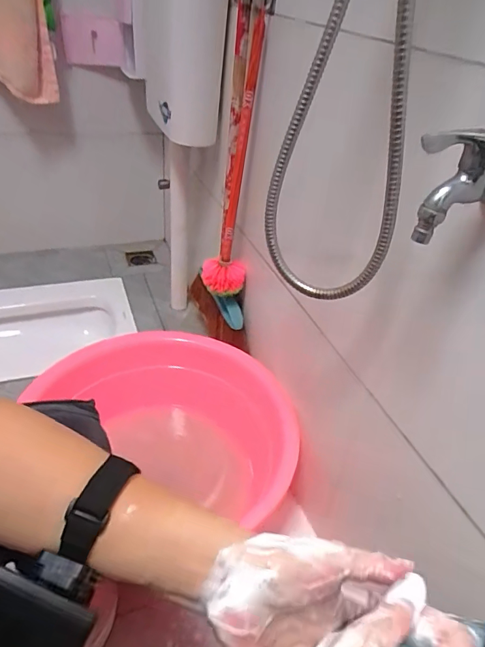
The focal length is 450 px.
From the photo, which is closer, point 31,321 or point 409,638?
point 409,638

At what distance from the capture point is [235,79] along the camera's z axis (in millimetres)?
827

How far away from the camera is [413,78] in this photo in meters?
0.47

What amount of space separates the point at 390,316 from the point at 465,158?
0.865ft

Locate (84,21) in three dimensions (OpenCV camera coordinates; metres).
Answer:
(-0.428, -0.820, 1.210)

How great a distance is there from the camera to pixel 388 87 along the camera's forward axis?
58.3 cm

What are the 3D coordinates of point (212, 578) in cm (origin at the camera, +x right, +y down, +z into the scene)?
(-2.0, 16.9, 30.4)

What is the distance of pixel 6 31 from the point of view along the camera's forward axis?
1.07 m

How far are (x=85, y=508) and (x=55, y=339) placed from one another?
1.15 meters

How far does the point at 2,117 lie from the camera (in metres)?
1.31

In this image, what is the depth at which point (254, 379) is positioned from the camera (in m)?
0.95

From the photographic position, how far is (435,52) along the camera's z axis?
0.42 meters

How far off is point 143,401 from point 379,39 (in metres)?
0.80

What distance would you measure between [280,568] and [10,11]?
4.253ft

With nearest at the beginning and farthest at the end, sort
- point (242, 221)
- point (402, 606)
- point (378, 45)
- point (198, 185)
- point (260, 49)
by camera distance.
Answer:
point (402, 606)
point (378, 45)
point (260, 49)
point (242, 221)
point (198, 185)

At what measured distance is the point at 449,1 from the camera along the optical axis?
1.077 ft

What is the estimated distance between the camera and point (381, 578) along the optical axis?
0.32 m

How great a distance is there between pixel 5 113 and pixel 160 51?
54.4 centimetres

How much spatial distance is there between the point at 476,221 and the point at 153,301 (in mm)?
1140

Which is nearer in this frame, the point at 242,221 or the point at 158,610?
the point at 158,610

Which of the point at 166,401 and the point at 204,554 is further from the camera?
the point at 166,401

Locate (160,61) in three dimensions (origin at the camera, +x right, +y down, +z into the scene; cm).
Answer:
(-20.3, -64.8, 109.9)

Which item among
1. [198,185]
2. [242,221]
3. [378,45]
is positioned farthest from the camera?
[198,185]
